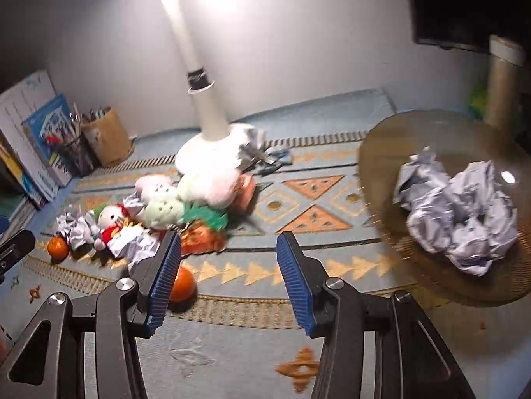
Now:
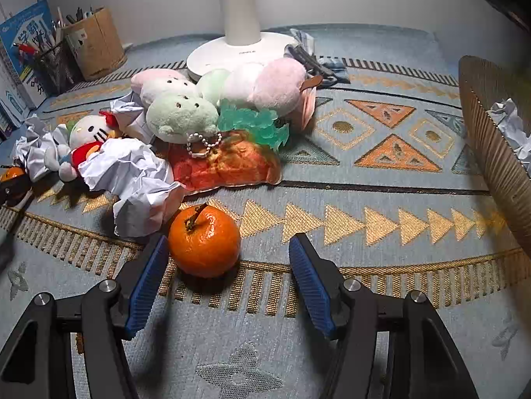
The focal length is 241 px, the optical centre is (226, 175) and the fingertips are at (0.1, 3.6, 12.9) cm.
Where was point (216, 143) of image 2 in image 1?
[185, 228]
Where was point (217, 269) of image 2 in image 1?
[180, 297]
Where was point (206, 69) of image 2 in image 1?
[186, 168]
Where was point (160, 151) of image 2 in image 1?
[154, 233]
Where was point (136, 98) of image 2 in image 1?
[139, 197]
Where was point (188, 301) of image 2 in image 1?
[168, 316]
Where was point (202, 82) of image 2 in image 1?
[180, 184]
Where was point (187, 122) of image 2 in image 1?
[166, 218]
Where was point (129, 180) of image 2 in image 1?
[136, 252]
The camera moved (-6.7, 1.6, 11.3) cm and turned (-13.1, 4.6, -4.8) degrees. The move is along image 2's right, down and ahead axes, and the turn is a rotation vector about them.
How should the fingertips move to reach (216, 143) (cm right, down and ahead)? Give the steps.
In image 1: (185, 228)
Lens distortion: small
With the camera's turn undone = (185, 228) rotated by (13.1, -4.6, 4.8) degrees = (164, 168)
Shift in x = 164 − 216 = -52 px
Pixels from centre = 164 − 226 = -62 px
Depth = (focal length × move right − pixels from centre × move ahead) / shift = (241 × (-6.7) − (-62) × 11.3) / (-52) = (-1614.7 − (-700.6)) / (-52) = -914.1 / (-52) = 17.6 cm
Right of the camera = (x − centre x) × depth / focal length = (216 − 226) × 17.6 / 241 = -0.7 cm
Down from the camera = (y − centre y) × depth / focal length = (143 − 175) × 17.6 / 241 = -2.3 cm
From the fingertips = (right, down, depth) − fingertips = (-0.7, -2.3, 17.6) − (0.1, 3.6, 12.9) = (-0.8, -5.9, 4.7) cm
Would closing now pinch that exact spot? no
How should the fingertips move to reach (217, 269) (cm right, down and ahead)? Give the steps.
In image 1: (180, 297)
Lens distortion: too large to triangulate
Depth by eye ≈ 11.7 cm
Right of the camera ≈ -0.5 cm
Down from the camera ≈ 4.9 cm
From the fingertips = (right, down, depth) − fingertips = (-0.5, 4.9, 11.7) − (0.1, 3.6, 12.9) = (-0.6, 1.3, -1.2) cm
Would closing now pinch that exact spot? yes
